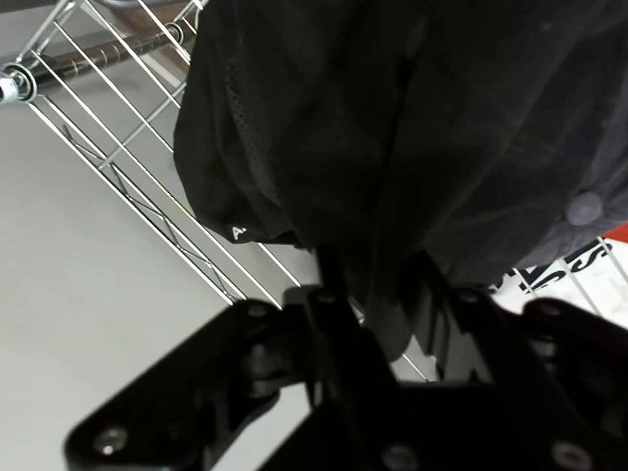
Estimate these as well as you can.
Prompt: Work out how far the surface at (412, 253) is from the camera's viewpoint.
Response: 6.5 inches

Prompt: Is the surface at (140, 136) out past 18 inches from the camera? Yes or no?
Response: yes

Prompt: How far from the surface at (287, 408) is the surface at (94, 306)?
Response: 14.1 inches

